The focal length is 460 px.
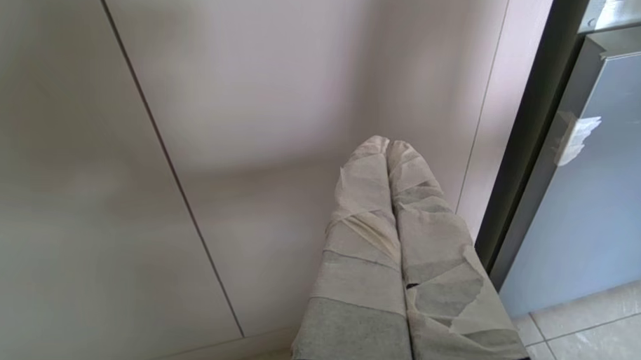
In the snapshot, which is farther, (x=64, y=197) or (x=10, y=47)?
(x=64, y=197)

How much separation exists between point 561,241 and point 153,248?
30.09 inches

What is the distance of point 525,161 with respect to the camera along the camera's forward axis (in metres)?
0.772

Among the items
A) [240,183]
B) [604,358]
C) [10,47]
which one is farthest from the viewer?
[604,358]

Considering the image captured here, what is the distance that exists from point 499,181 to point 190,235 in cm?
57.7

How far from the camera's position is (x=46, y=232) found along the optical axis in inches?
25.64

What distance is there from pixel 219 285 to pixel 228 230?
160mm

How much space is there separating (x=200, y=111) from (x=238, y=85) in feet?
0.194

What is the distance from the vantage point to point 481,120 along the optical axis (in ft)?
2.326

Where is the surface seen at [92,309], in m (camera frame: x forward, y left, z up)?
(0.811, 0.392, -0.222)

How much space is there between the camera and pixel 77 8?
450mm

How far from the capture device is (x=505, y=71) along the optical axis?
647 mm

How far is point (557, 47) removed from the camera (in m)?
0.635

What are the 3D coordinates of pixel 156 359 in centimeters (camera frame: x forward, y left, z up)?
(101.4, 35.4, -38.9)

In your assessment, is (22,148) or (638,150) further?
(638,150)

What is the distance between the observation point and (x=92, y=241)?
2.260 feet

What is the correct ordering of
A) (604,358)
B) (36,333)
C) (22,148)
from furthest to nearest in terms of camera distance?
(604,358), (36,333), (22,148)

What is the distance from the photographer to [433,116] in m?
0.678

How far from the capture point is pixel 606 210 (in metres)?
0.847

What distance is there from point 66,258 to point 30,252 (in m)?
0.046

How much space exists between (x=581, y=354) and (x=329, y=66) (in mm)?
1002

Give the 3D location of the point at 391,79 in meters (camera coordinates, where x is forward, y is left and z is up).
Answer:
(0.608, -0.095, 0.134)

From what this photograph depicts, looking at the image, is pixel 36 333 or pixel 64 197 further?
pixel 36 333
